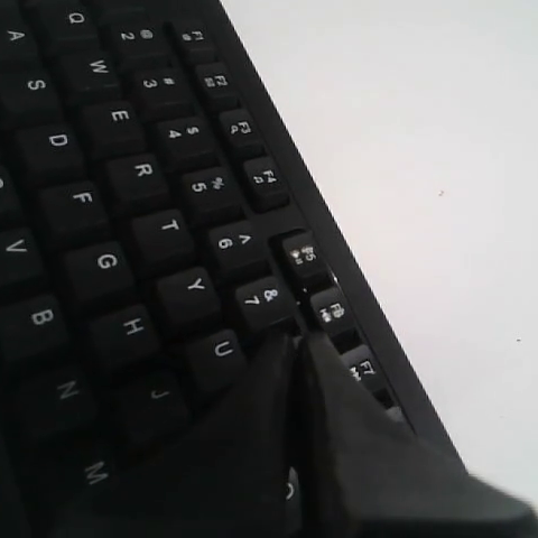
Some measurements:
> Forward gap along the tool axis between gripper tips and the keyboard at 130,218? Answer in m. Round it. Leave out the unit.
0.05
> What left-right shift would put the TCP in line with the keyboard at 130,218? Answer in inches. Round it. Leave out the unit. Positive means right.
-2
